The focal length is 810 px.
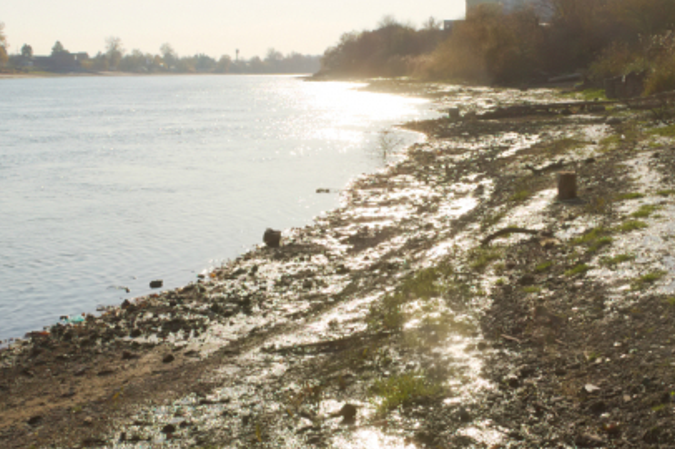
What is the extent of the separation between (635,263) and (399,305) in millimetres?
3494

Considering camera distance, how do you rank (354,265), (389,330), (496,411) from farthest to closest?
(354,265), (389,330), (496,411)

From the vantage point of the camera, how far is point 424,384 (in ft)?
29.1

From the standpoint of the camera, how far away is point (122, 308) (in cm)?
1515

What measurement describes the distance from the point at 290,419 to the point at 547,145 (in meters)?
23.3

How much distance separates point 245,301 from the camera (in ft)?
47.4

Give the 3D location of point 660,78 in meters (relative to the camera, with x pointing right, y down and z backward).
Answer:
(17.47, -7.87, -43.61)

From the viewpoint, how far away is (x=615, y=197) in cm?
1697

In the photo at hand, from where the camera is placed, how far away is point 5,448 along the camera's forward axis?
885 centimetres

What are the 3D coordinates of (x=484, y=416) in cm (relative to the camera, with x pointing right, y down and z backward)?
(141, 183, -789)

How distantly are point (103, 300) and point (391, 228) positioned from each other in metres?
7.07

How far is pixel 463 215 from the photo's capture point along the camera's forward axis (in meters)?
19.9

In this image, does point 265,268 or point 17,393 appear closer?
point 17,393

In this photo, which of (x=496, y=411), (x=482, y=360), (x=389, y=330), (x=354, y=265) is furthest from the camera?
(x=354, y=265)

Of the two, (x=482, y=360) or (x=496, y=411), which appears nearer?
(x=496, y=411)

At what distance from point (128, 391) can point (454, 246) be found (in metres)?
7.74

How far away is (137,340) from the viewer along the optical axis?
1299 cm

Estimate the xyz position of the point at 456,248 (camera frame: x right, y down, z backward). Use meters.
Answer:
(2.32, 0.46, -15.90)

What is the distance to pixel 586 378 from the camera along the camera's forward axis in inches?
331

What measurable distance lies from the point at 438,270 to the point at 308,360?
13.4ft

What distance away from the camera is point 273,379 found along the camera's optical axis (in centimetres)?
1009

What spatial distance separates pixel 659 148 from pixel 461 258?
1065 centimetres

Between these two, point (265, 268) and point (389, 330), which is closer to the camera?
point (389, 330)
